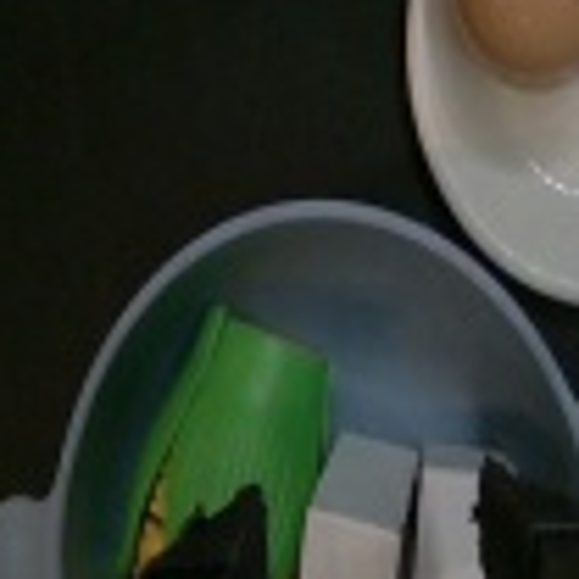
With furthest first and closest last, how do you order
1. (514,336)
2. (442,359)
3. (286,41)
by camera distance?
(286,41) → (442,359) → (514,336)

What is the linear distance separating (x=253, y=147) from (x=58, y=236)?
63 mm

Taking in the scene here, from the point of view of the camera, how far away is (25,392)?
0.267 m

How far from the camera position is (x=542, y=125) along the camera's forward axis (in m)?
0.228

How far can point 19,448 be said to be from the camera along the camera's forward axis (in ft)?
0.874

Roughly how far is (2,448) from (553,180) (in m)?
0.171

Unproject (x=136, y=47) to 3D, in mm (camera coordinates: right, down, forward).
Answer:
(-44, -52, 264)

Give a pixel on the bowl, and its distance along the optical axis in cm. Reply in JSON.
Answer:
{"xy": [119, 353], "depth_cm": 19.9}

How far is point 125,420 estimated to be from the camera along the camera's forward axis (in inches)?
8.34

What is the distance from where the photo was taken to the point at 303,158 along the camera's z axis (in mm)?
249

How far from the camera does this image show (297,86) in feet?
0.822

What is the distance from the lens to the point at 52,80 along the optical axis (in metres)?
0.271

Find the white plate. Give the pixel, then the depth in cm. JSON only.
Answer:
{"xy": [537, 164], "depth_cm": 22.8}

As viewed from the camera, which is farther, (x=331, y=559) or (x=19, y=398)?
(x=19, y=398)

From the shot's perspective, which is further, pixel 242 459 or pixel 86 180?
pixel 86 180

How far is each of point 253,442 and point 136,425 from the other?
1.29 inches

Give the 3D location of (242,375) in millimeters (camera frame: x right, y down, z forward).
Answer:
(-11, 15, 204)

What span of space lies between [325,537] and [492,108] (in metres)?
0.095

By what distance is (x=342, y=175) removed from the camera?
24.6 centimetres
